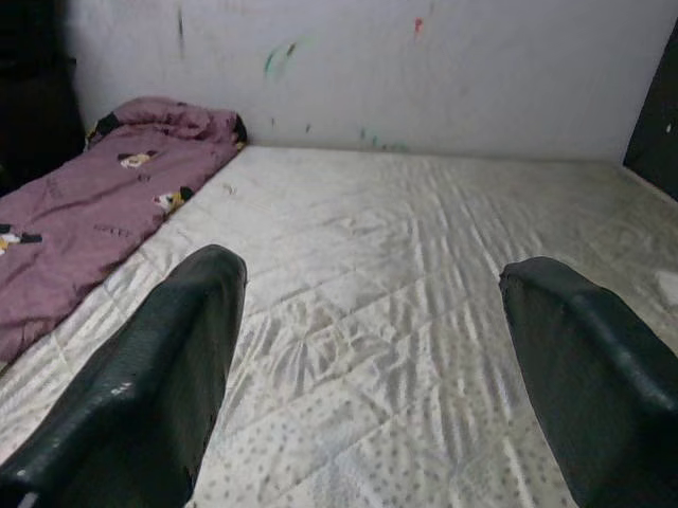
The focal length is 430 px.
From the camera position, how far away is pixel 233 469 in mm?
481

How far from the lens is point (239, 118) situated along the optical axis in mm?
1383

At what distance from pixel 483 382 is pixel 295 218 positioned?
56.8cm

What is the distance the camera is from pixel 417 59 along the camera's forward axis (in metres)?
1.31

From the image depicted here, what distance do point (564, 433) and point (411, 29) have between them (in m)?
1.38

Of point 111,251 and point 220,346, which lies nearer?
point 220,346

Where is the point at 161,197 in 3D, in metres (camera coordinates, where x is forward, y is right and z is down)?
(1.036, -0.430, -0.124)

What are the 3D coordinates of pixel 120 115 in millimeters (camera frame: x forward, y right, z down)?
(1399, -718, -434)

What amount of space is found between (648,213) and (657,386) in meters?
1.25

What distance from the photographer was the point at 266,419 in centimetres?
53.7

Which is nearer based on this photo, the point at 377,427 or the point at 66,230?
the point at 377,427

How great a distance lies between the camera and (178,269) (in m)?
0.08

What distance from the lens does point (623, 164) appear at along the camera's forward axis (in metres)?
1.36

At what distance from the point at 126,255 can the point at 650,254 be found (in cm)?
107.9

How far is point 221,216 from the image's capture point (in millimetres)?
1008

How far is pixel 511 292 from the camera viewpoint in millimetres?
100

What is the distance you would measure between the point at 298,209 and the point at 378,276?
1.082 ft

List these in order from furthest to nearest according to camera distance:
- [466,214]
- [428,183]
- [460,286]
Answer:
[428,183], [466,214], [460,286]

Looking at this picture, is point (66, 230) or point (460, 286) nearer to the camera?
point (460, 286)

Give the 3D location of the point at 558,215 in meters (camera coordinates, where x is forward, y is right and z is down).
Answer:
(1.049, 0.532, -0.082)

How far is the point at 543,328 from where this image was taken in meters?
0.08

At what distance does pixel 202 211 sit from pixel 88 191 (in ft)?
0.96

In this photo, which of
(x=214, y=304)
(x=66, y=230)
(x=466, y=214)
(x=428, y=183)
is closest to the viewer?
(x=214, y=304)
